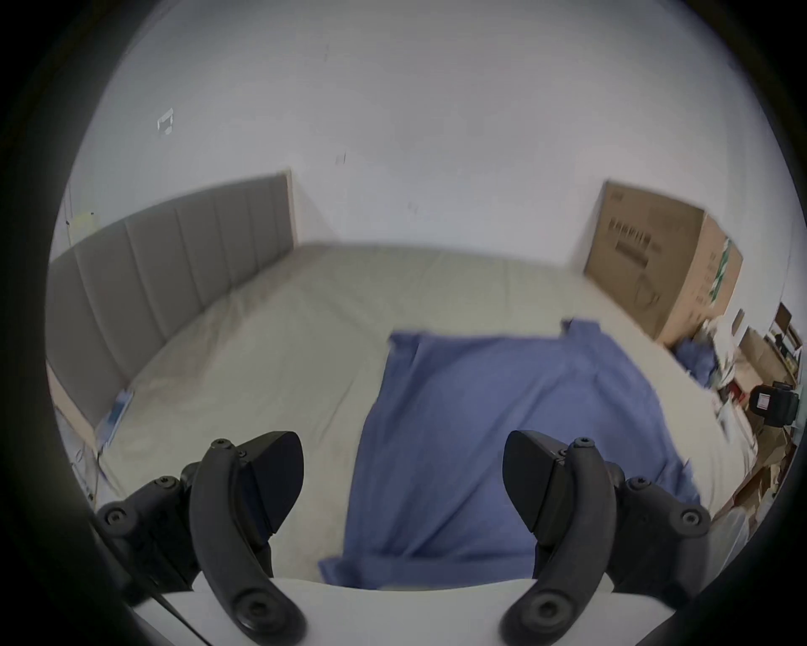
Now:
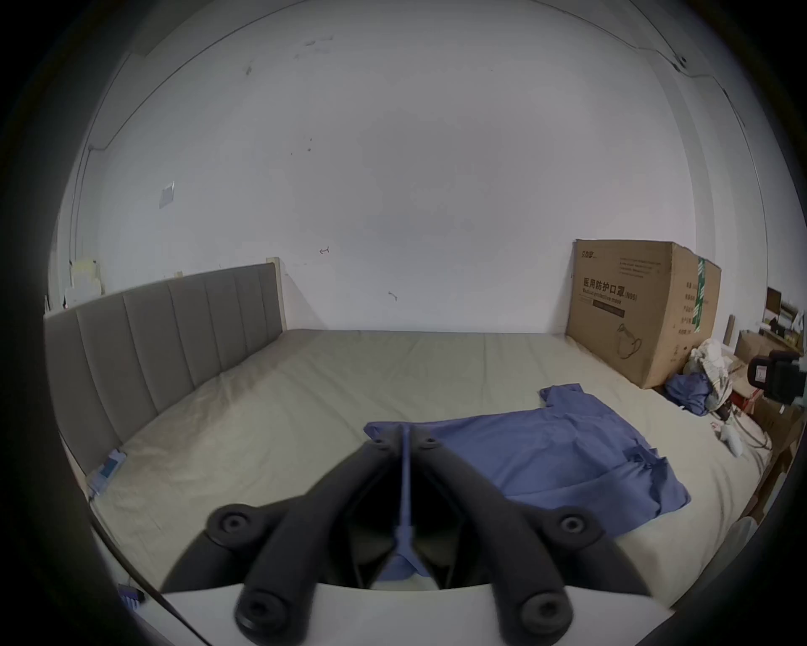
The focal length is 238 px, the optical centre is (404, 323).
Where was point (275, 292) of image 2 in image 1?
[286, 205]
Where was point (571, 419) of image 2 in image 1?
[591, 353]
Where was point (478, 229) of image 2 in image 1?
[508, 150]
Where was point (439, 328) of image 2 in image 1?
[459, 246]
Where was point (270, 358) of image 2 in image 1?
[282, 271]
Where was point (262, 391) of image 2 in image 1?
[276, 303]
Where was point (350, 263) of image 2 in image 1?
[369, 173]
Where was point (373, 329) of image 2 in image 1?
[390, 242]
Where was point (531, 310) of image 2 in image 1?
[553, 241]
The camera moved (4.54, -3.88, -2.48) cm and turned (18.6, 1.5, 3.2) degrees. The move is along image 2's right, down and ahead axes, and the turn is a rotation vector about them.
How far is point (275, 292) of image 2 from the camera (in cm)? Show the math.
Same point in image 1: (286, 205)
Lens distortion: too large to triangulate
Depth ≈ 106.7 cm
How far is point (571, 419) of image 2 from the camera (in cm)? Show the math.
Same point in image 1: (591, 353)
Lens distortion: too large to triangulate
Depth ≈ 44.3 cm
